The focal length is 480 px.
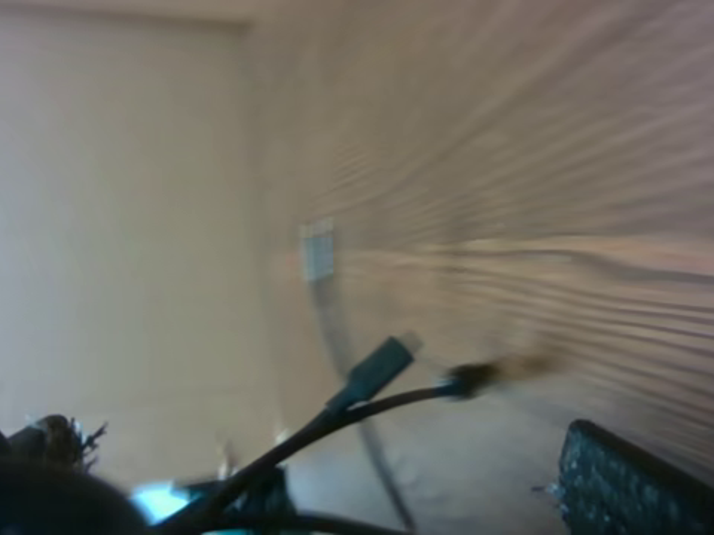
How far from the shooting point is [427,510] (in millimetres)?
348

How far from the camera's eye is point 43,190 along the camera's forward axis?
2.327 feet

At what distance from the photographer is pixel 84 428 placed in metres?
0.73

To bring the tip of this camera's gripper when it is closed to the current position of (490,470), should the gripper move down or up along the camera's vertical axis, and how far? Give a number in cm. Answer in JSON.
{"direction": "down", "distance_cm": 7.8}

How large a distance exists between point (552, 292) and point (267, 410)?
0.72m

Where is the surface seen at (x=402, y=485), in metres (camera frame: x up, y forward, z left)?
(-0.174, 0.387, -0.036)

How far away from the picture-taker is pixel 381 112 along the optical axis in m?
0.37

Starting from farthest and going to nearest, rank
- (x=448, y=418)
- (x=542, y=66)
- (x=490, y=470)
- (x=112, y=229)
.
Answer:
(x=112, y=229)
(x=448, y=418)
(x=490, y=470)
(x=542, y=66)

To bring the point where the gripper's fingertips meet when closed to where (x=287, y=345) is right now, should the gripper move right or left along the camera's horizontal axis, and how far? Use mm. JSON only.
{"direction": "left", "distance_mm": 105}

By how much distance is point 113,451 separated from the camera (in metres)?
0.75

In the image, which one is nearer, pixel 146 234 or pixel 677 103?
pixel 677 103

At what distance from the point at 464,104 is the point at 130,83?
680mm

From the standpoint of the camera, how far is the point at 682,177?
158 mm

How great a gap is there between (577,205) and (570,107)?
40 mm

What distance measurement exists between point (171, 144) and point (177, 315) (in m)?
0.28

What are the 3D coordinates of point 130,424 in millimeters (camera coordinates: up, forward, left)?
(-256, 763, 370)

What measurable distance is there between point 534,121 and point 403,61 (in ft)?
0.47

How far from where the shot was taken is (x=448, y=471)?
1.033 ft

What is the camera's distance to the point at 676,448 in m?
0.17

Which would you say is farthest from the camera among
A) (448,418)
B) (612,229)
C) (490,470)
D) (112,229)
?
(112,229)

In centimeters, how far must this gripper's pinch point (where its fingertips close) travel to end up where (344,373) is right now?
42.0

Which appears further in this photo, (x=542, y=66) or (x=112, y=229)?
(x=112, y=229)

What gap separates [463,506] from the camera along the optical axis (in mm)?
300

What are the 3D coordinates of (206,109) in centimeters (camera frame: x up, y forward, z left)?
(27.0, 80.4, 25.7)

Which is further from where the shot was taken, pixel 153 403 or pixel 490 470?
pixel 153 403

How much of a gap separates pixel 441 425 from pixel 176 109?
27.25 inches

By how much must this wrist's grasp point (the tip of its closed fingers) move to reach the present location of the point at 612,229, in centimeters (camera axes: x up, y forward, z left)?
(4.9, 8.9, -10.0)
